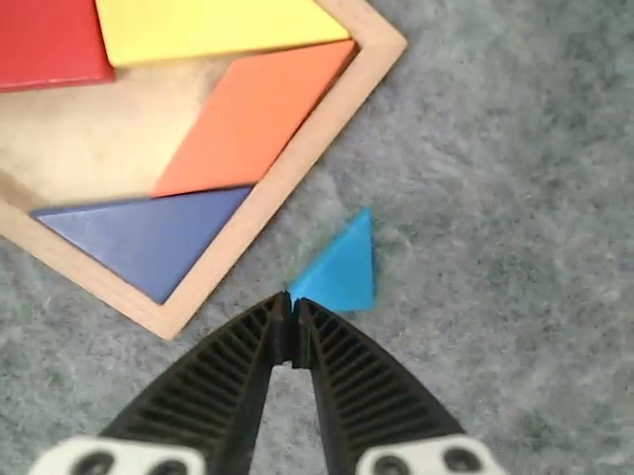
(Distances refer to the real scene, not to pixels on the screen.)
Quick check: how far is the spot at <158, 135> from the spot at <73, 411>? A rough figure will do.
approximately 0.11m
Which sits further from the lens, the spot at <158, 135> or the spot at <248, 322>?
the spot at <158, 135>
Give me the range from the camera to the spot at <203, 206>. A rough figure will do.
approximately 0.14m
Less than 0.2m from the camera: is that where the spot at <499, 179> is? Yes or no?
yes
Checking: how far is the spot at <248, 322> from the spot at <499, 179>? A rough figure will do.
approximately 0.10m
What's the distance to the spot at <526, 273> from the camera position? A rough figure will do.
approximately 0.16m
